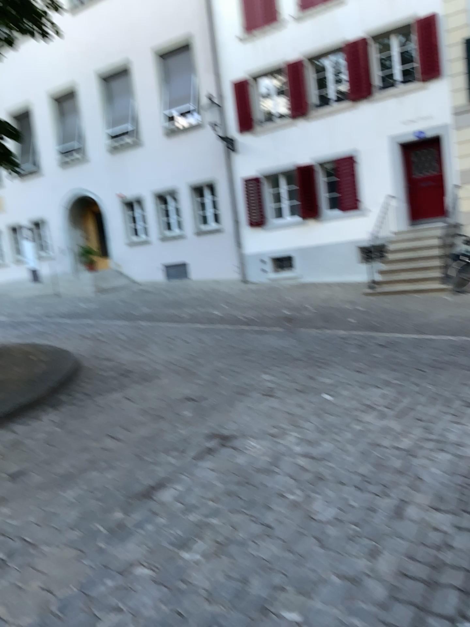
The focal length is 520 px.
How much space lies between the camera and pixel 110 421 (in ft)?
13.7

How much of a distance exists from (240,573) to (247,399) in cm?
249

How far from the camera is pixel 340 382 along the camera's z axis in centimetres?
495

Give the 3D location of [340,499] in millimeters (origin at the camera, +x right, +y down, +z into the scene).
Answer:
(543, 985, 2680)

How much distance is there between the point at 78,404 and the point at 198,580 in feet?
9.49

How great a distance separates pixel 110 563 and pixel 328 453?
1.55 metres

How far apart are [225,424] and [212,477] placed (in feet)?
3.12

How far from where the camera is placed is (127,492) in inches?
114

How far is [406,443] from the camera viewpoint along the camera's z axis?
3.39m

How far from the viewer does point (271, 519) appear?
2521mm

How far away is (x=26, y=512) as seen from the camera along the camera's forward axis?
276 centimetres

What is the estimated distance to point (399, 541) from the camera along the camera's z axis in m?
2.27

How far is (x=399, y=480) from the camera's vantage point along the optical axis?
2.87 meters

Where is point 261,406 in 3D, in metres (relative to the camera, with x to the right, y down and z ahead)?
(0.23, 0.83, 4.36)

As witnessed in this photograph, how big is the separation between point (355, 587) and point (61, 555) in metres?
1.27

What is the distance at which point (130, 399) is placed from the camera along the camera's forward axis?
4758 mm

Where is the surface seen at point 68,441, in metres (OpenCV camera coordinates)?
(-1.19, 0.96, 3.77)
